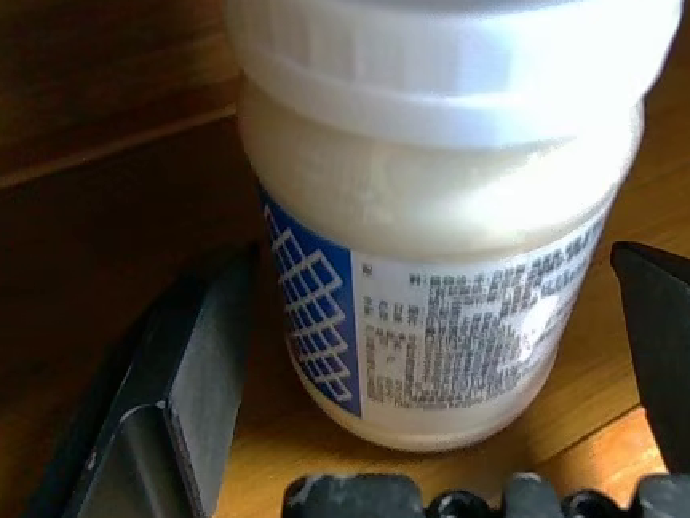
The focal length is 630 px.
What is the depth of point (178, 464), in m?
0.074
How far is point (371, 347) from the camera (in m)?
0.092
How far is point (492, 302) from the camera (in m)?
0.084
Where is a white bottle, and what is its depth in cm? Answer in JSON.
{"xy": [452, 16], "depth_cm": 5.5}
